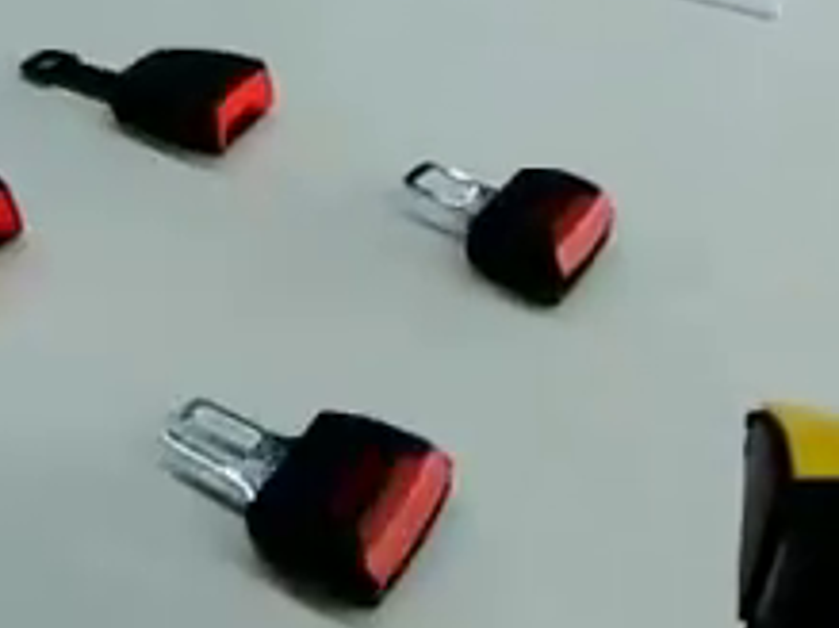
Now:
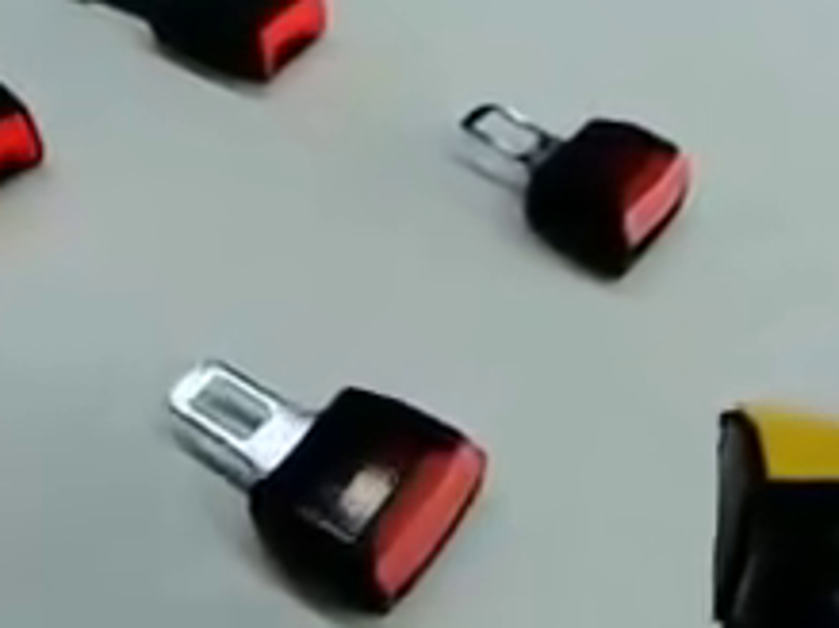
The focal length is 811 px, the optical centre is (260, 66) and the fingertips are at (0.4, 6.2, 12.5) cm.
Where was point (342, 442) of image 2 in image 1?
[322, 459]
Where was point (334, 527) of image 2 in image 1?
[320, 532]
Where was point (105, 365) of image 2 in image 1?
[97, 411]
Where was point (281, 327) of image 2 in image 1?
[253, 367]
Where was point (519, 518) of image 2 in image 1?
[487, 520]
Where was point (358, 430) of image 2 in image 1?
[335, 447]
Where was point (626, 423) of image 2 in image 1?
[580, 433]
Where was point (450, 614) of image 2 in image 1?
[428, 607]
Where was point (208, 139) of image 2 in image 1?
[170, 208]
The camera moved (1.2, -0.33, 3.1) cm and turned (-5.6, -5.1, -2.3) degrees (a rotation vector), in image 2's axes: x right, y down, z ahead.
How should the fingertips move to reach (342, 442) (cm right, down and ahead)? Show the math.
Match in image 1: (322, 459)
Lens distortion: too large to triangulate
Depth: about 19.0 cm
Right of the camera: about 2.1 cm
Down from the camera: about 9.6 cm
From the fingertips = (right, down, depth) - fingertips = (2.1, 9.6, 19.0) - (0.4, 6.2, 12.5) = (1.7, 3.4, 6.5) cm
Between the fingers? no
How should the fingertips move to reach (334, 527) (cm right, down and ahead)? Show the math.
Match in image 1: (320, 532)
Lens distortion: significant, but it mostly cancels in the depth
Corrected for the turn = (320, 532) rotated by (5.6, 5.1, 2.3) degrees = (372, 439)
Disparity in y = 439 - 527 = -88 px
Pixels from centre = 439 - 66 = 373 px
Depth = (focal length * move down - pixels from centre * move ahead) / disparity = (811 * (-0.33) - 373 * 3.1) / (-88) = (-267.63 - 1156.3) / (-88) = -1423.93 / (-88) = 16.2 cm
Right of the camera: about 1.7 cm
Down from the camera: about 10.5 cm
From the fingertips = (right, down, depth) - fingertips = (1.7, 10.5, 16.2) - (0.4, 6.2, 12.5) = (1.3, 4.3, 3.7) cm
Between the fingers? no
